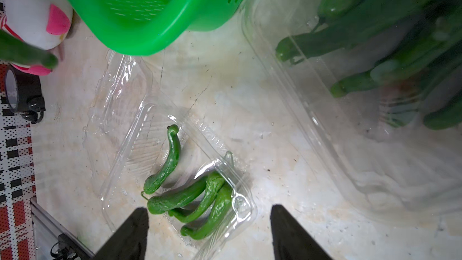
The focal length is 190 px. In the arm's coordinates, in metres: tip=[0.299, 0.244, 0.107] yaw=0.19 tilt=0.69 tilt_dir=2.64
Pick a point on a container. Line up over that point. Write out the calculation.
Container: at (399, 165)
Going straight down, the gripper lands at: (263, 169)
Offset right in the image ≈ 0.093 m
Offset up in the image ≈ 0.018 m
Image right, in the arm's axes = (cos(yaw), sin(yaw)) = (cos(0.19), sin(0.19)) = (0.982, 0.189)
Image up, in the arm's axes = (-sin(yaw), cos(yaw)) = (-0.189, 0.982)
Move = offset right * image right + offset up * image up = 0.093 * (0.982, 0.189) + 0.018 * (-0.189, 0.982) = (0.088, 0.035) m
Target = tip + move = (0.299, 0.244) + (0.088, 0.035) = (0.387, 0.279) m
Distance to move = sqrt(0.088^2 + 0.035^2) = 0.095 m
Already lined up (within 0.02 m)? 0.095 >= 0.02, so no
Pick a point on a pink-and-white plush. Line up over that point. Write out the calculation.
Pink-and-white plush: at (37, 18)
Going straight down, the gripper lands at: (263, 169)
Offset right in the image ≈ -0.320 m
Offset up in the image ≈ 0.180 m
Image right, in the arm's axes = (cos(yaw), sin(yaw)) = (cos(0.19), sin(0.19)) = (0.982, 0.189)
Image up, in the arm's axes = (-sin(yaw), cos(yaw)) = (-0.189, 0.982)
Move = offset right * image right + offset up * image up = -0.320 * (0.982, 0.189) + 0.180 * (-0.189, 0.982) = (-0.348, 0.116) m
Target = tip + move = (0.299, 0.244) + (-0.348, 0.116) = (-0.049, 0.360) m
Distance to move = sqrt((-0.348)^2 + 0.116^2) = 0.367 m
Already lined up (within 0.02 m)? 0.367 >= 0.02, so no
